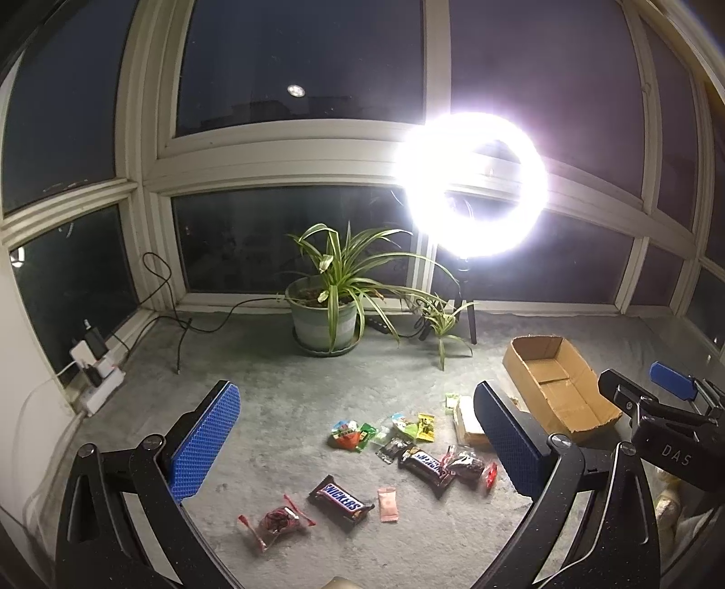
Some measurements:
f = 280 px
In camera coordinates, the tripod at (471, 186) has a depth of 54cm.
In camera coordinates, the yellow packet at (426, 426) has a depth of 40cm.
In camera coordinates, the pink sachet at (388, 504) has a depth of 28cm.
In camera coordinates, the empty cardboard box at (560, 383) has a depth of 46cm.
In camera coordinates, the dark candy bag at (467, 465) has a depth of 31cm.
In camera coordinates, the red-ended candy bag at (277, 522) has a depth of 23cm.
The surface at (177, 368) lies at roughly 47cm from the camera.
